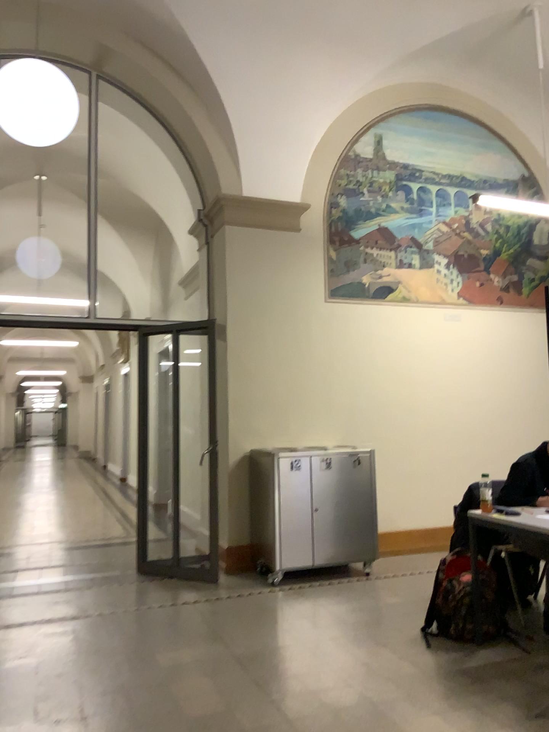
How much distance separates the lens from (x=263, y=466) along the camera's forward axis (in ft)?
16.2

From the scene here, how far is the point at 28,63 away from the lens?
346cm

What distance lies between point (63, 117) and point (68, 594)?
317 centimetres

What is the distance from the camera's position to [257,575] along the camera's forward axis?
4.74 meters

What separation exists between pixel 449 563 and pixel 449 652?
0.58 meters

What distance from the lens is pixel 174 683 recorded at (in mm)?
2861

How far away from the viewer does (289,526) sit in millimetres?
4668

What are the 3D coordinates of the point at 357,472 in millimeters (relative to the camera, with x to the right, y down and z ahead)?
(690, 934, 4988)

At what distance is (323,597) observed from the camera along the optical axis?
161 inches

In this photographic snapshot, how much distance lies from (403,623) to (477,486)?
960 millimetres

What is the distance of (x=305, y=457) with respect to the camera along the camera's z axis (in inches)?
187

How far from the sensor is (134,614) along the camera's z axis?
3.86m

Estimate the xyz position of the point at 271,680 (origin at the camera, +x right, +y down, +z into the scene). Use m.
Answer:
(-0.01, 1.52, 2.86)

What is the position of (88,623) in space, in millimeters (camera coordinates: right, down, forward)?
(-1129, 1622, 3715)

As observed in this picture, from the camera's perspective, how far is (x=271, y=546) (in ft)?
15.2

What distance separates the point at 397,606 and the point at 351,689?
1212 mm
